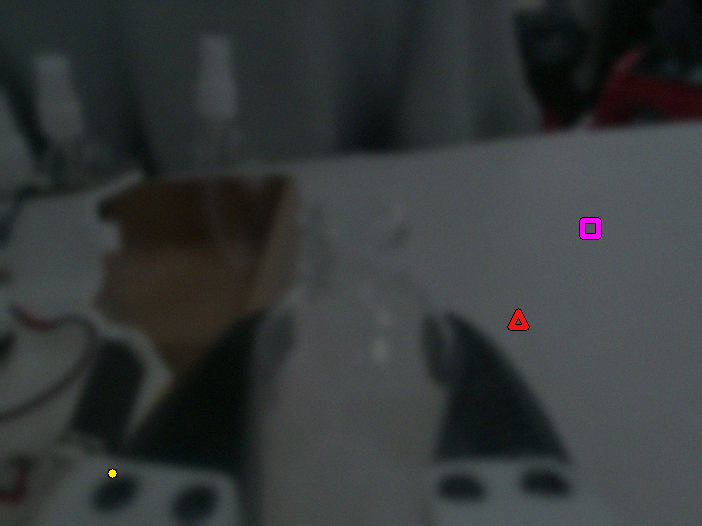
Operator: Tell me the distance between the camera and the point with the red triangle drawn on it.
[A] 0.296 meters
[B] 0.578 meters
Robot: A
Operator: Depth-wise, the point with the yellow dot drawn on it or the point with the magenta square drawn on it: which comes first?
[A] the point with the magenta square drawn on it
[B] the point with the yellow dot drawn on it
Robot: B
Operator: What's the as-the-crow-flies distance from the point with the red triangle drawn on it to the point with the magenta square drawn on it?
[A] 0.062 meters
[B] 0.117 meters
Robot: B
